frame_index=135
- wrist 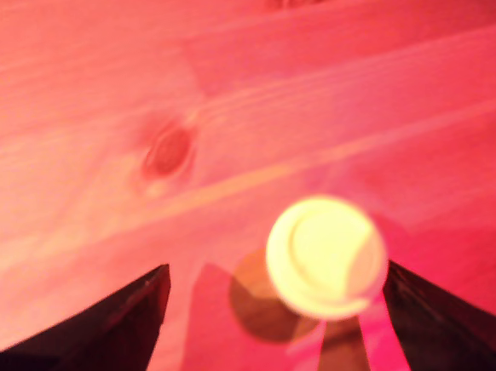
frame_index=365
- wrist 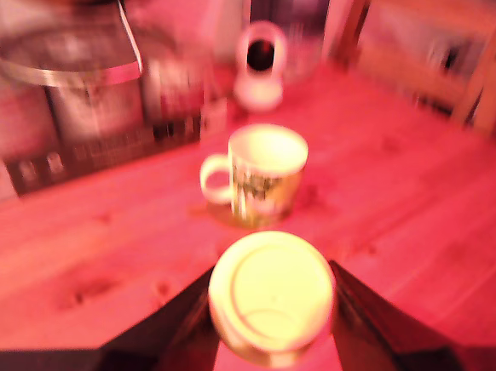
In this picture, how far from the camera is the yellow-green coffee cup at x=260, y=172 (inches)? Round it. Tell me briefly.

Roughly 13 inches.

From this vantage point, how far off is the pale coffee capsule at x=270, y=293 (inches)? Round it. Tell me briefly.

Close to 4 inches.

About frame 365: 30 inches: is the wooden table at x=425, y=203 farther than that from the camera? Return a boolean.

False

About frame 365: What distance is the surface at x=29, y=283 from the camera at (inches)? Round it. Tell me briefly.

It's 13 inches away.

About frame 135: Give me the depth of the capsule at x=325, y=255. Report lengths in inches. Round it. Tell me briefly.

I'd estimate 4 inches.

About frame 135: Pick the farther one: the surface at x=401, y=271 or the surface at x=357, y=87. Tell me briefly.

The surface at x=357, y=87 is more distant.

